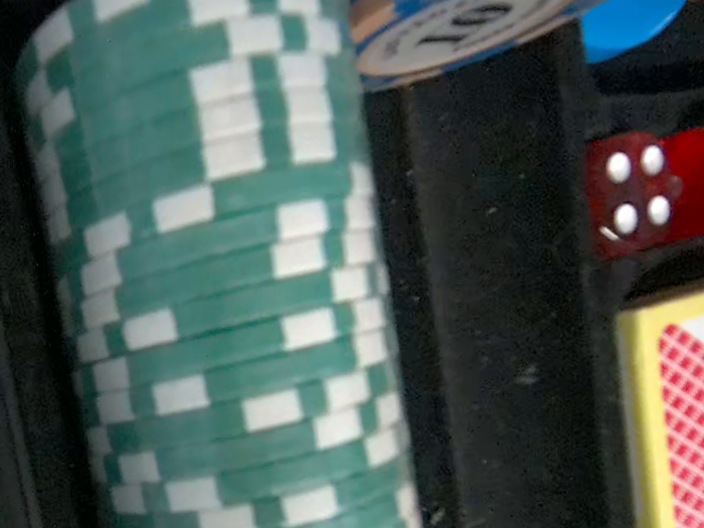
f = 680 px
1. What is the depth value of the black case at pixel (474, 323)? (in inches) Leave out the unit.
5.4
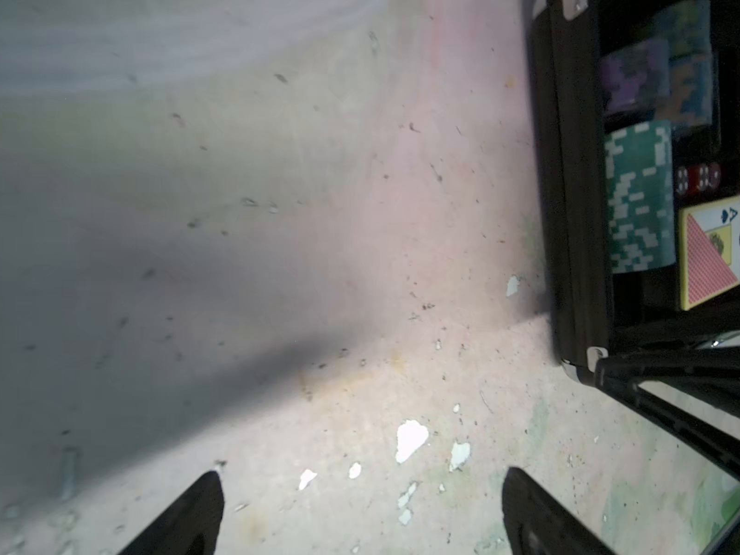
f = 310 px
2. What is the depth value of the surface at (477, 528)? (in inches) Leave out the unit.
6.9
